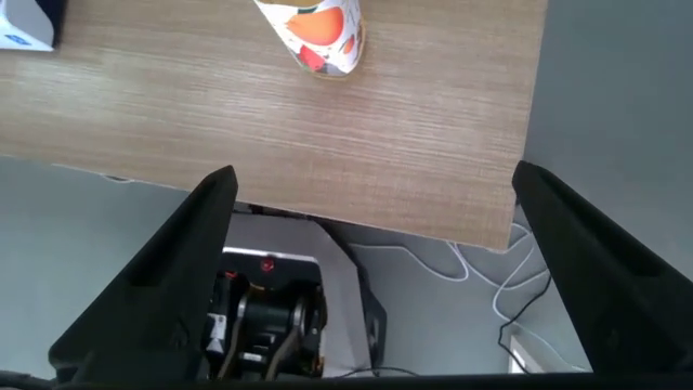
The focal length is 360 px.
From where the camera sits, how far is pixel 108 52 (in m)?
0.403

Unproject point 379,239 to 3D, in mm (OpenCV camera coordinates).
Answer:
(95, 125, 999)

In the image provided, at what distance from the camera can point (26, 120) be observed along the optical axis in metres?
0.421

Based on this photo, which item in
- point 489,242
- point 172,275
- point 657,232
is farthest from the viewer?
point 657,232

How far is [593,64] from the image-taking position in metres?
0.919

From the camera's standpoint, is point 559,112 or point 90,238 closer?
point 559,112

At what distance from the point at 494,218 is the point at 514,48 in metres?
0.154

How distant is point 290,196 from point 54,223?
1.329m

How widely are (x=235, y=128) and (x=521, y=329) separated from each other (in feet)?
2.850

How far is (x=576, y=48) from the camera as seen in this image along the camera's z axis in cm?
93.8

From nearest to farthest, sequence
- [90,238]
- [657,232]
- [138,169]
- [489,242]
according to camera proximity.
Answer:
[489,242]
[138,169]
[657,232]
[90,238]

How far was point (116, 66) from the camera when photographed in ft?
1.310

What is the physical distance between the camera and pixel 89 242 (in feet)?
3.914

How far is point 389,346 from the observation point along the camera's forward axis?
962mm

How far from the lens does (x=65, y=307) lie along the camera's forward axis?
120.4 cm

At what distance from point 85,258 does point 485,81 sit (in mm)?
1366

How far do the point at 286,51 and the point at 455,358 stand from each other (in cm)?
87.5

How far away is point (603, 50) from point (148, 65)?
106.6 centimetres

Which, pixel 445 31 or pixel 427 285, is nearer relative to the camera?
pixel 445 31

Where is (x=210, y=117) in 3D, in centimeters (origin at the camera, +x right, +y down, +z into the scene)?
(-14.1, -8.2, 37.1)

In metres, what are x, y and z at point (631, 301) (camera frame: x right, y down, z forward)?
(0.057, 0.021, 0.070)

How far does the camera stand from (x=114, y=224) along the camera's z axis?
1187mm

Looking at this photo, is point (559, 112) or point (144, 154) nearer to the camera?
point (144, 154)
